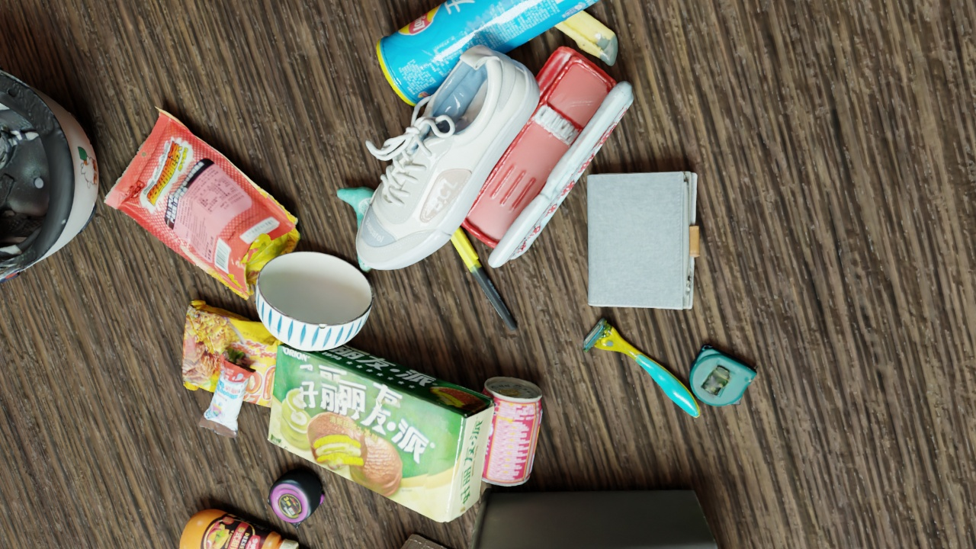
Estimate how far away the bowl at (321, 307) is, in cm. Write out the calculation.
Opposite edges: (255, 301), (372, 301)
Physical size parallel to the image plane ≈ 12.1 cm
Apparent size = 372 - 255 = 117 px
Focal length ≈ 700 px
Depth = focal length * physical size / apparent size = 700 * 12.1 / 117 = 72.4 cm
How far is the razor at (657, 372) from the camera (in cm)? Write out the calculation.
Opposite edges: (590, 331), (696, 417)
Physical size parallel to the image plane ≈ 13.6 cm
Apparent size = sqrt((696 - 590)^2 + (417 - 331)^2) = 136 px
Depth = focal length * physical size / apparent size = 700 * 13.6 / 136 = 70.0 cm
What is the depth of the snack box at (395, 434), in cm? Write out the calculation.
Opposite edges: (272, 391), (483, 467)
Physical size parallel to the image plane ≈ 23.1 cm
Apparent size = sqrt((483 - 272)^2 + (467 - 391)^2) = 224 px
Depth = focal length * physical size / apparent size = 700 * 23.1 / 224 = 72.2 cm
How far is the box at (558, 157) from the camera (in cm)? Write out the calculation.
Opposite edges: (611, 77), (488, 261)
Physical size parallel to the image plane ≈ 20.6 cm
Apparent size = sqrt((611 - 488)^2 + (261 - 77)^2) = 221 px
Depth = focal length * physical size / apparent size = 700 * 20.6 / 221 = 65.2 cm
